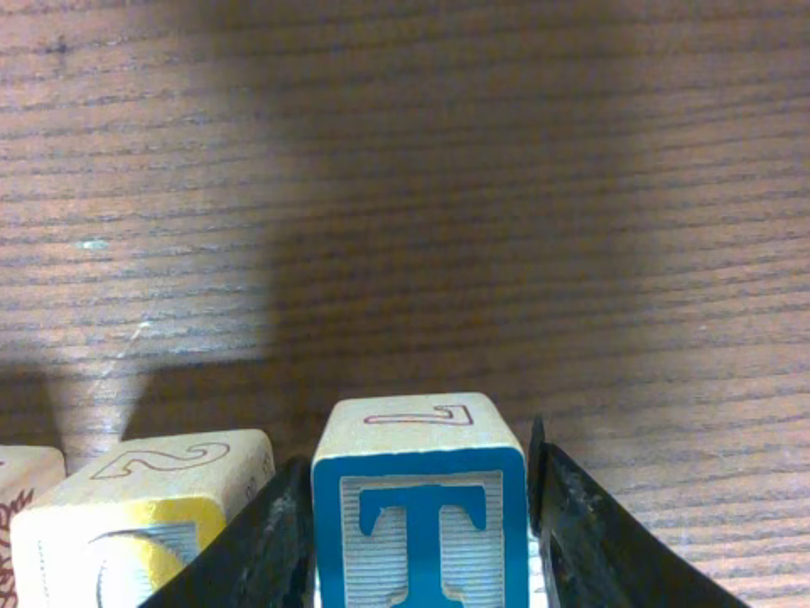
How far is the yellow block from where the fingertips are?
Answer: 42 millimetres
